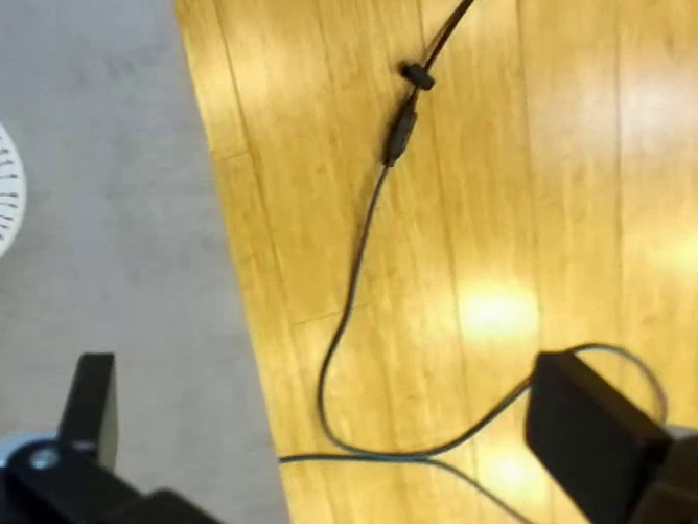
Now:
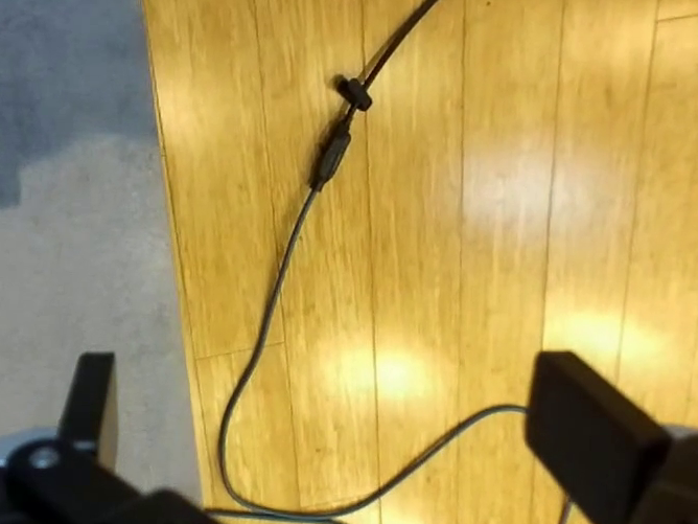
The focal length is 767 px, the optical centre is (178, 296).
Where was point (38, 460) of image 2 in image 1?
on the gripper
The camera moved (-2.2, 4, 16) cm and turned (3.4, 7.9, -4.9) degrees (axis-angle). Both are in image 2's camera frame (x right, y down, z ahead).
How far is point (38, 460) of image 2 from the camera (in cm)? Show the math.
Same point in image 1: it moves with the camera, so can't triangulate
Depth by eye ≈ 11.4 cm
